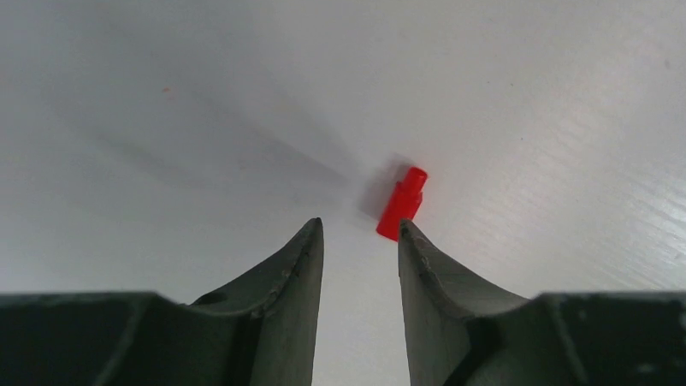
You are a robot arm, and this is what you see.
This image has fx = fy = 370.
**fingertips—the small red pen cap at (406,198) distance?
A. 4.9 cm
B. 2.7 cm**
B.

